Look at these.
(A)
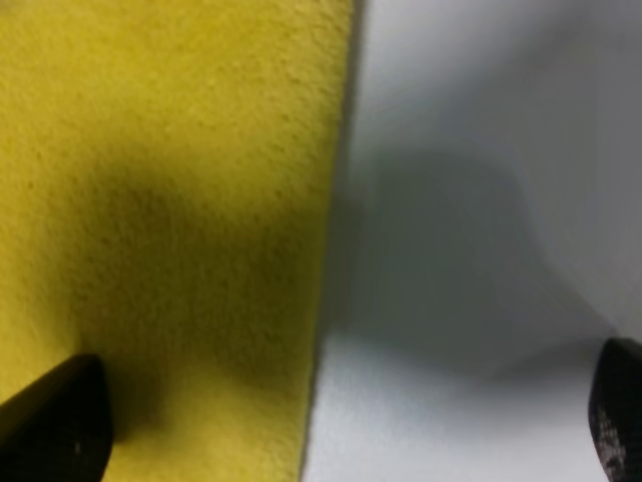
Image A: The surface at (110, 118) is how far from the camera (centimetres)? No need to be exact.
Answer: 12 cm
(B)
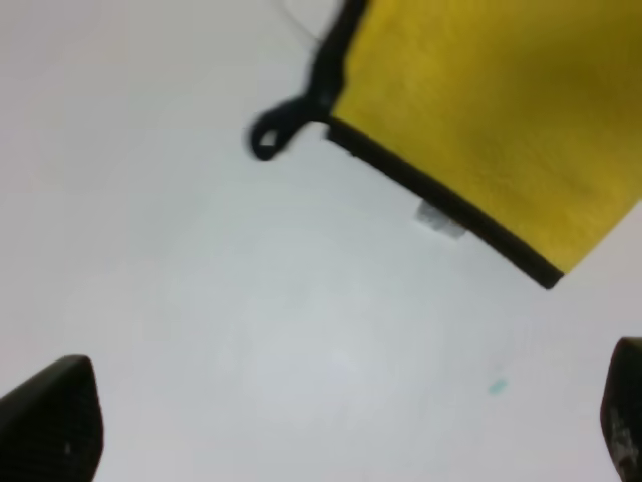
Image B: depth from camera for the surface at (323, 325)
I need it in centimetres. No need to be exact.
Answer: 33 cm
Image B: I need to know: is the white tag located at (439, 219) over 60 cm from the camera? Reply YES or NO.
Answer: NO
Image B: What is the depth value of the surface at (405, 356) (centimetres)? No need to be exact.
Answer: 32 cm
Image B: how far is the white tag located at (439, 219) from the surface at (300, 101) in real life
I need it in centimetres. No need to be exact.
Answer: 10 cm
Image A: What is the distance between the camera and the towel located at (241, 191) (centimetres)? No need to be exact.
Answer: 11 cm
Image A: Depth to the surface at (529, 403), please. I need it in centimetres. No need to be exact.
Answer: 12 cm
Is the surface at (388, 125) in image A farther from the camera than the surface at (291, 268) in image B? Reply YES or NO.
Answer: NO
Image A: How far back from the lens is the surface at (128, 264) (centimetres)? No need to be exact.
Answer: 12 cm
